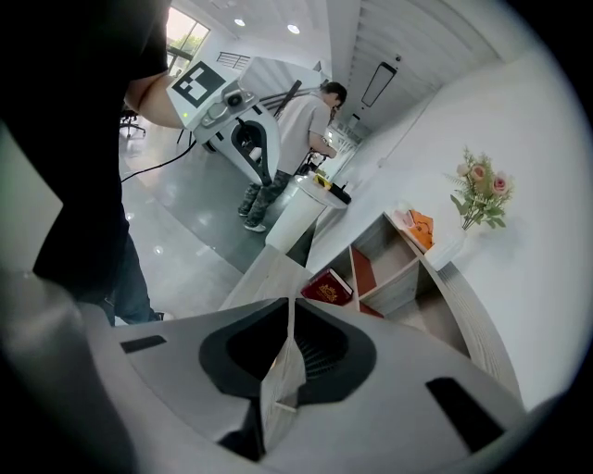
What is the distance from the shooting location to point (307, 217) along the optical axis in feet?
3.85

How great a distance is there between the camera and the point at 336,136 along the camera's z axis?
3.90m

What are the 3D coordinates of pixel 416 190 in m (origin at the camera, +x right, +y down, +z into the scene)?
(0.630, -0.221, 0.569)

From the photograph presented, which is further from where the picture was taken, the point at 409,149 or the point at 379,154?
the point at 379,154

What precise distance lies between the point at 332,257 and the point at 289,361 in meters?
0.72

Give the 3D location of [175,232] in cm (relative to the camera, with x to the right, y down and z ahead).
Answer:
(-112.2, -0.3, 109.7)

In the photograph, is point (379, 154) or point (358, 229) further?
point (379, 154)

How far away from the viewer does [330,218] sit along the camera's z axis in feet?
5.64

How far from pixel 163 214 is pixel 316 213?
145.8 cm

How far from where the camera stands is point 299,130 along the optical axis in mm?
819

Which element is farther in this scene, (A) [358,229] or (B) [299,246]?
(B) [299,246]

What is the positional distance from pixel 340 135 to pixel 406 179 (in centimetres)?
428.9

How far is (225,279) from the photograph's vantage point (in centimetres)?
113.1

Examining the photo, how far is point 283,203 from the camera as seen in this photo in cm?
227.1

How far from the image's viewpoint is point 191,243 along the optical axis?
43.08 inches

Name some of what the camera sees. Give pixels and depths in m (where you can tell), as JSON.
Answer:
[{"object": "flower vase", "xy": [476, 193]}, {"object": "dark red book", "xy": [326, 289], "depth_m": 0.615}, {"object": "person", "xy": [296, 130], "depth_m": 0.826}]

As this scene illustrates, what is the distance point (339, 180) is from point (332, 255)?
1.07m

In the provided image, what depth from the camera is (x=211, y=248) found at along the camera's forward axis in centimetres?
108.9
